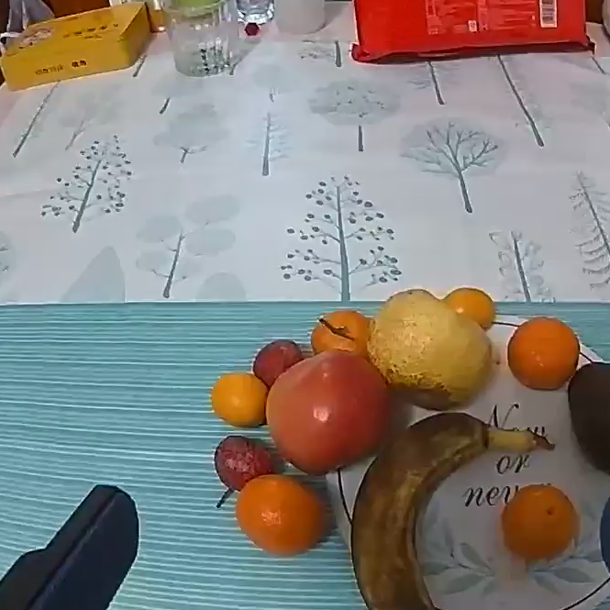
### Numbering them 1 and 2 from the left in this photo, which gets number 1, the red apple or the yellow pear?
The red apple.

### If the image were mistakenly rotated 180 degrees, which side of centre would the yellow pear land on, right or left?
Left.

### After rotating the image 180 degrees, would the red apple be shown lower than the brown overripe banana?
Yes.

